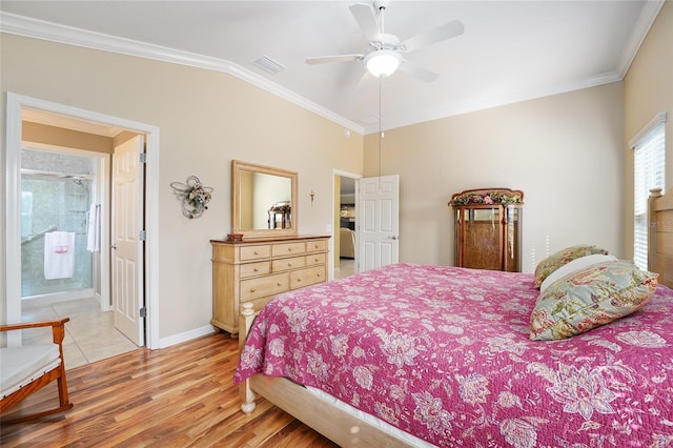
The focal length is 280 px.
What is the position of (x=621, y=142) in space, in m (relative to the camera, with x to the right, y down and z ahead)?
(3.25, -0.93, 3.23)

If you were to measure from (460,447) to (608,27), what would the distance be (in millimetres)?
3456

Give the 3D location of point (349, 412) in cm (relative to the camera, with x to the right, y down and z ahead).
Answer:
(6, 89, 134)

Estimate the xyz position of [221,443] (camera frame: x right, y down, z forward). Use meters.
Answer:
(-0.64, 1.22, 1.58)

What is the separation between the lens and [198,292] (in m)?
3.03

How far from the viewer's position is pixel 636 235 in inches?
114

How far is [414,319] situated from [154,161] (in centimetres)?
271

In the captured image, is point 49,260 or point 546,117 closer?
point 546,117

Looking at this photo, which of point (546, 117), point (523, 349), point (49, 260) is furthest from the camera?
point (49, 260)

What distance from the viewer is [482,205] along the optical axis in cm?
378

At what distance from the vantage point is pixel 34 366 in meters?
1.62

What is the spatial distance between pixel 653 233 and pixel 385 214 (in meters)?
3.20

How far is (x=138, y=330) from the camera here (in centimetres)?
276

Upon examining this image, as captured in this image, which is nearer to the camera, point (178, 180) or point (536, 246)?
point (178, 180)

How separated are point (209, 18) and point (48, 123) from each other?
2657 millimetres

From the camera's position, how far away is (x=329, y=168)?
468cm

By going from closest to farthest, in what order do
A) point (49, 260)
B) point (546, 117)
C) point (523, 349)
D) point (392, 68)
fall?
point (523, 349), point (392, 68), point (546, 117), point (49, 260)

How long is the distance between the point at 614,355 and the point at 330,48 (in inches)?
117

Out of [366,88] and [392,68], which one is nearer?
[392,68]

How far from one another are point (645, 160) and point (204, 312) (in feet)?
15.3

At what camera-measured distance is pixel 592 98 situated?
3377mm

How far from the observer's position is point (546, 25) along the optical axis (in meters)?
2.40

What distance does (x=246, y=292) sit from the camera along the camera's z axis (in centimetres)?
295
